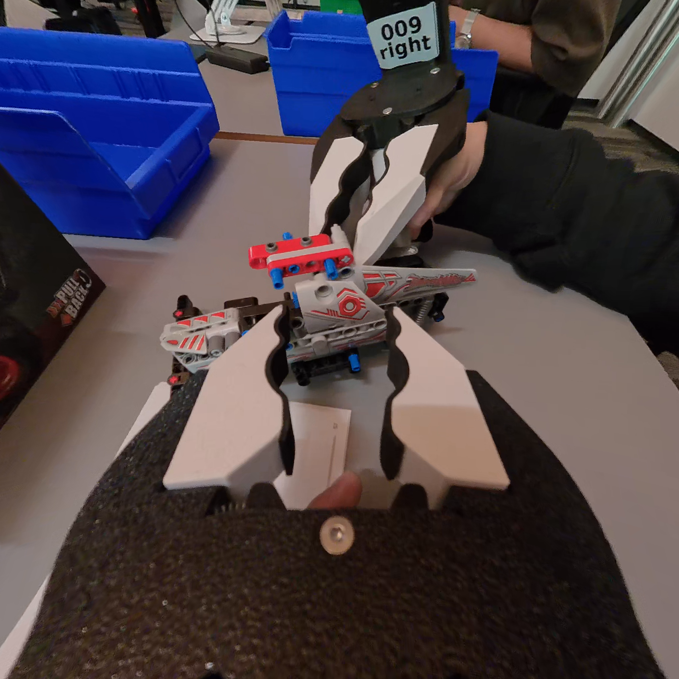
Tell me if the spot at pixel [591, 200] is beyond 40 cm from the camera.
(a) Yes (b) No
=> b
